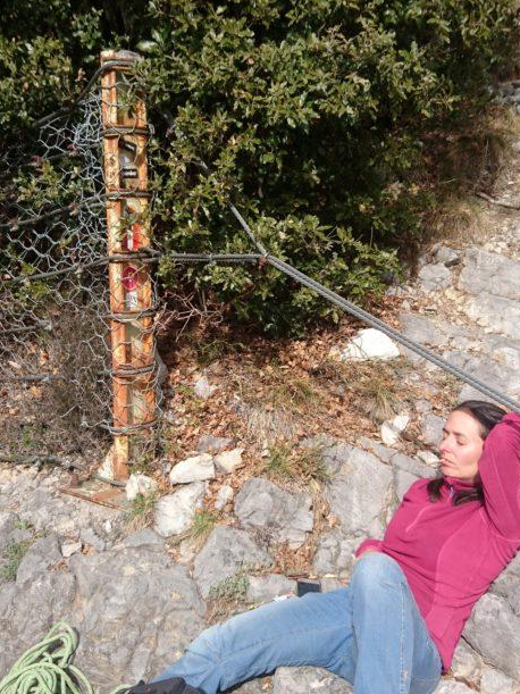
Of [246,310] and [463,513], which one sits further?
[246,310]

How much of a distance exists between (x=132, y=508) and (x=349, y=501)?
1.09 metres

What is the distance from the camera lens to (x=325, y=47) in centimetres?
304

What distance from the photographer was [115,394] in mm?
3276

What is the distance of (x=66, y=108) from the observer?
329cm

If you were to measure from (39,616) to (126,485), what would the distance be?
719mm

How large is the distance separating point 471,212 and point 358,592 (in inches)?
121

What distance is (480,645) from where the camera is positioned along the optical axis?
8.68ft

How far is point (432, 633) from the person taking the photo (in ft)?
8.30

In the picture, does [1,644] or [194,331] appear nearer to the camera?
[1,644]

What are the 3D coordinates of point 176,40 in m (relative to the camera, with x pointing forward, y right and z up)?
(3.17, -0.41, 1.52)

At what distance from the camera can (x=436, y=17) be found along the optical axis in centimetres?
326

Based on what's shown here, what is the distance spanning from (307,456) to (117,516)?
101 centimetres

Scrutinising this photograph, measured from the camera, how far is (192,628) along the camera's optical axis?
2.88 metres

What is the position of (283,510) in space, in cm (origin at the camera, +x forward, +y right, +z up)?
(320, 11, -80)

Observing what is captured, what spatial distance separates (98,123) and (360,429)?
6.76ft

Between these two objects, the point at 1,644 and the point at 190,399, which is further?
the point at 190,399

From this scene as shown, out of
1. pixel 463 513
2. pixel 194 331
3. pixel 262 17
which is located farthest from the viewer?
pixel 194 331

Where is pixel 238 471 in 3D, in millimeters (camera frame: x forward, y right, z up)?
(3383, -111, -644)

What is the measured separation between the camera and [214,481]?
336 centimetres

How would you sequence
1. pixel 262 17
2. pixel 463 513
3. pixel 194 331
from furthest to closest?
pixel 194 331 → pixel 262 17 → pixel 463 513

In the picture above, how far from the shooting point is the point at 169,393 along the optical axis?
3.65 meters

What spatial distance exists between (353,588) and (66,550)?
153 centimetres
